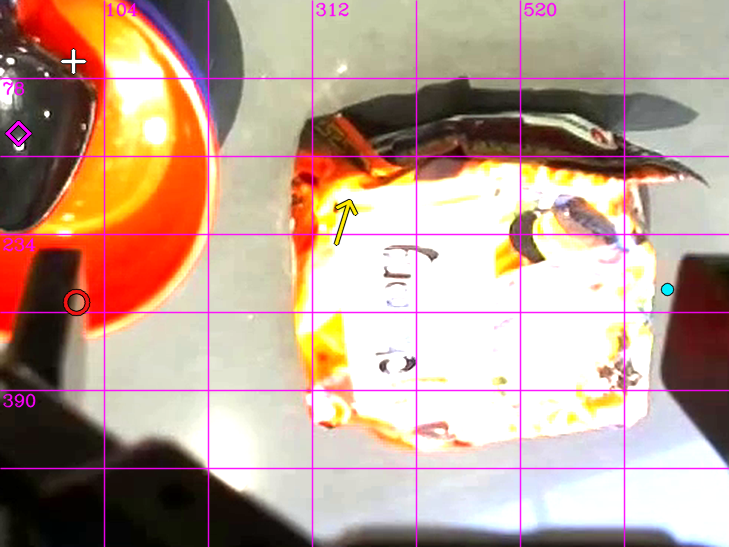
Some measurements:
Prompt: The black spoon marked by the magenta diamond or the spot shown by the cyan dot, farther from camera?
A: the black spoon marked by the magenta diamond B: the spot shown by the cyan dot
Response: B: the spot shown by the cyan dot

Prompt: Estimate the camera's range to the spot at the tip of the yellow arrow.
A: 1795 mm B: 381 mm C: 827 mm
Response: B: 381 mm

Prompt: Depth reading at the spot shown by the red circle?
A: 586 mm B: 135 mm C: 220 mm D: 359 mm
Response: B: 135 mm

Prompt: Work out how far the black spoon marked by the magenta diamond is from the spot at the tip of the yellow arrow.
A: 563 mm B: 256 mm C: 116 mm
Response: C: 116 mm

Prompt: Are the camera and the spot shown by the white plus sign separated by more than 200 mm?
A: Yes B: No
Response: A: Yes

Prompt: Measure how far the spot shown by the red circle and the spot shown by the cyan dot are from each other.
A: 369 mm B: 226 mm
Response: A: 369 mm

